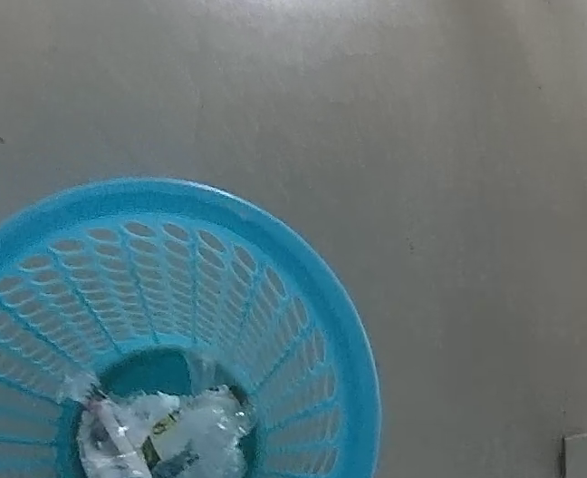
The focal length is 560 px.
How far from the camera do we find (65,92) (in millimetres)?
647

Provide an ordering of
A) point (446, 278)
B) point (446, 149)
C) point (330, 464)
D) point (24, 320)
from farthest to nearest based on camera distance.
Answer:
point (446, 149) → point (446, 278) → point (24, 320) → point (330, 464)

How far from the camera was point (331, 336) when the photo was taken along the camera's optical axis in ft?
1.012

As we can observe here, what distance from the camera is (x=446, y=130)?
27.23 inches

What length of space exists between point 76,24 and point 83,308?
481mm

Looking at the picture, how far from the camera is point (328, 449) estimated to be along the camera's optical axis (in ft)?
1.012

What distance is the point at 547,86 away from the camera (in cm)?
76.4

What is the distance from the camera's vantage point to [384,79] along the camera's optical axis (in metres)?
0.712

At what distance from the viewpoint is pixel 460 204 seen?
64.9cm

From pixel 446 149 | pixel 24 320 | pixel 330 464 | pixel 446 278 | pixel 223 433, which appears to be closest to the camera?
pixel 330 464

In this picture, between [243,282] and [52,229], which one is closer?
[52,229]

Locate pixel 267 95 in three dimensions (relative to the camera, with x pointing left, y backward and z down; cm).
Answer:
(2.5, -67.5, -17.7)

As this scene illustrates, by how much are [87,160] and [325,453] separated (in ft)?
1.470

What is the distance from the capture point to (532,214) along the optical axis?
2.172ft

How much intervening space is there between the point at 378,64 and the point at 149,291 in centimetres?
46.9

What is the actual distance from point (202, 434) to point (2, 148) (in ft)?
1.402

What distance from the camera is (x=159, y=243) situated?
0.358 m

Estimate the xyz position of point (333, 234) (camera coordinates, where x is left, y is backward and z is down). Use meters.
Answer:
(-0.044, -0.607, -0.006)

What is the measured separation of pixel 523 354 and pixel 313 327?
0.368 meters

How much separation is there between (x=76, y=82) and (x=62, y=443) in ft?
1.456

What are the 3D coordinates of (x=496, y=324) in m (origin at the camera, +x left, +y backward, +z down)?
(-0.232, -0.593, 0.083)

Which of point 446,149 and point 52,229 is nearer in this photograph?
point 52,229

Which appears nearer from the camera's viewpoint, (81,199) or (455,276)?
(81,199)
